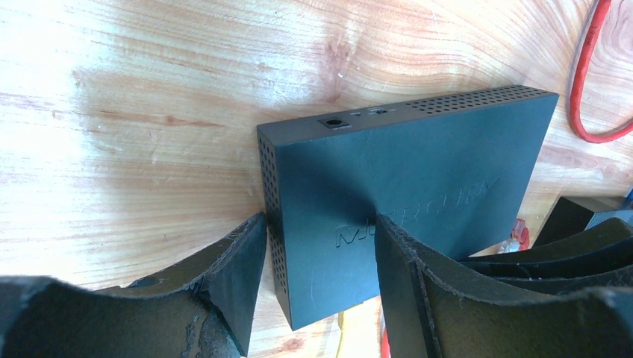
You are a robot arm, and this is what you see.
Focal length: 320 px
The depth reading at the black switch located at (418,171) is 14.9 cm.
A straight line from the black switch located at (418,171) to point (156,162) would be 11.0 cm long.
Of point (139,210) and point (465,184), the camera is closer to point (139,210).
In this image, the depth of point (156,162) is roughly 12.0 cm.
